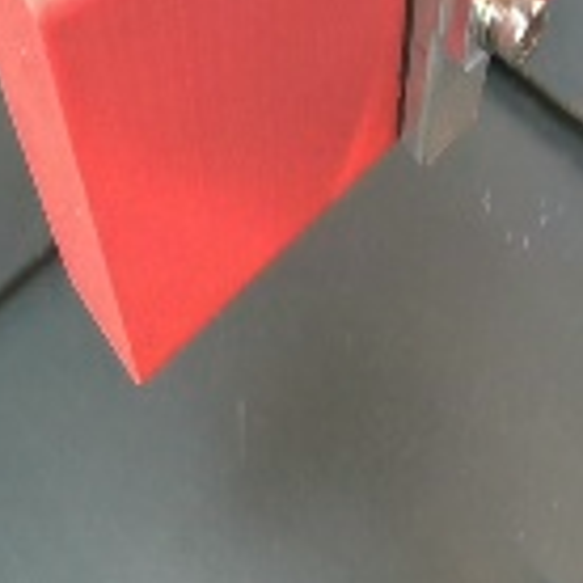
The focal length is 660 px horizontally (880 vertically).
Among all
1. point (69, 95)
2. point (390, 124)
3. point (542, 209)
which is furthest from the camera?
point (542, 209)

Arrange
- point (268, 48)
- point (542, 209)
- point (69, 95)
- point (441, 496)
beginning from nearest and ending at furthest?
point (69, 95)
point (268, 48)
point (441, 496)
point (542, 209)

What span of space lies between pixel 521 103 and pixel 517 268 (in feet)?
0.235

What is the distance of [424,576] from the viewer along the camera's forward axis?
0.714ft

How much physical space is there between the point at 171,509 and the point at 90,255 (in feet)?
0.439

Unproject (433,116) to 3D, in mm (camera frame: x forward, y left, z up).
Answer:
(138, -30, 28)

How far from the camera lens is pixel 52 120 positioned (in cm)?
9.2

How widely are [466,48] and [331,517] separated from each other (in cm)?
14.0

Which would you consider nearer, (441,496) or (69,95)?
(69,95)

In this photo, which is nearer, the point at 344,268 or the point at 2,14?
the point at 2,14

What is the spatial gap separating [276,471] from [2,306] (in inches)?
4.64

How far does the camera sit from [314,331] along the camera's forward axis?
255 mm

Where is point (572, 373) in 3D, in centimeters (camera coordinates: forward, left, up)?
(24.4, -10.6, -2.3)

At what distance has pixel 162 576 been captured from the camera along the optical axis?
0.726 feet

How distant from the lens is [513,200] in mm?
277

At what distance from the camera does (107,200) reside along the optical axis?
0.098 meters

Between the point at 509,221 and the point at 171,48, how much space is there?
0.211m

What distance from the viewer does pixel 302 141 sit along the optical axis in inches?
4.90

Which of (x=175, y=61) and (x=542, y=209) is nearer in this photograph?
(x=175, y=61)

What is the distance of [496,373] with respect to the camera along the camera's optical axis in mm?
245

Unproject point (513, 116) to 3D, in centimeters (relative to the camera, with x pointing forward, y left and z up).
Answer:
(29.7, -10.3, 6.1)

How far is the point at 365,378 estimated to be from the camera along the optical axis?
0.808 ft
